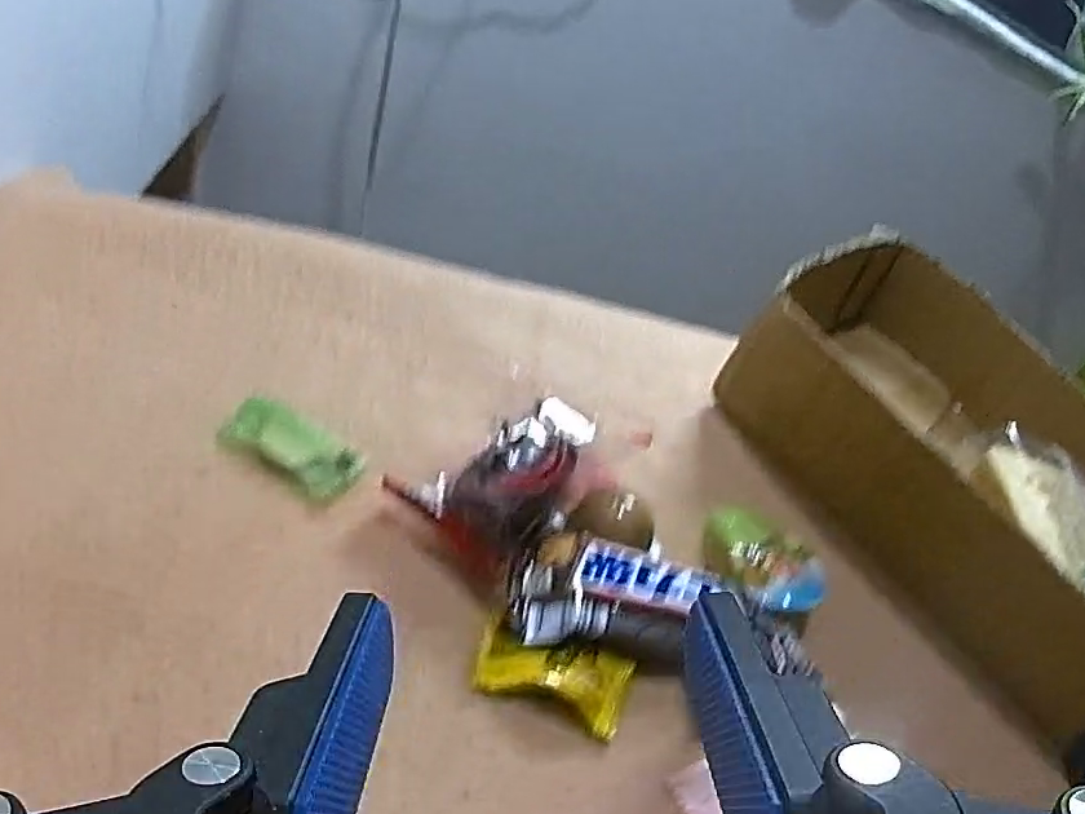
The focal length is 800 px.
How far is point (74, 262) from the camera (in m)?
0.272
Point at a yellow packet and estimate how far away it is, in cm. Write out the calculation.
Location: (579, 671)
Edges: (481, 644), (624, 703)
Span in the image = sqrt((624 - 481)^2 + (703 - 644)^2) = 155 px
Physical span: about 4.5 cm
Depth = focal length * physical span / span in the image = 800 * 4.5 / 155 = 23.2 cm
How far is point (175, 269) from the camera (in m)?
0.288
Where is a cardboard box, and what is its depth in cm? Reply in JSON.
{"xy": [823, 385], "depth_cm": 28.9}
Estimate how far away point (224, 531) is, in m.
0.220
